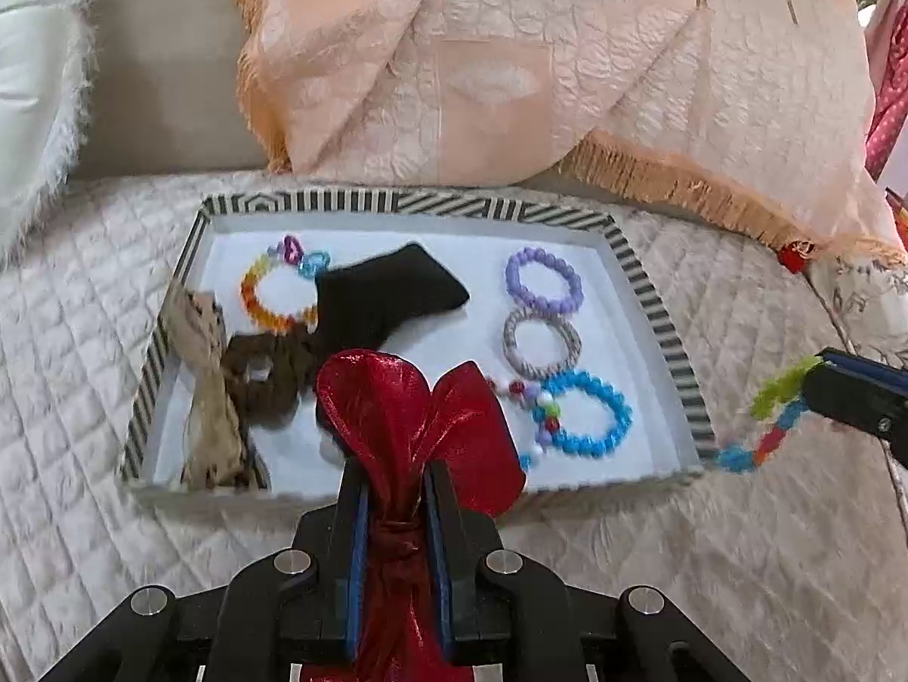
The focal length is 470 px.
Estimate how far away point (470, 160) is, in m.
0.38
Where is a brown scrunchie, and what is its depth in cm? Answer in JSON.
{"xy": [267, 399], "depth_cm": 24.1}
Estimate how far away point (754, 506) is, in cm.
23.7
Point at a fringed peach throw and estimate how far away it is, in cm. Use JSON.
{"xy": [656, 34], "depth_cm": 26.9}
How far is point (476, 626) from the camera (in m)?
0.07
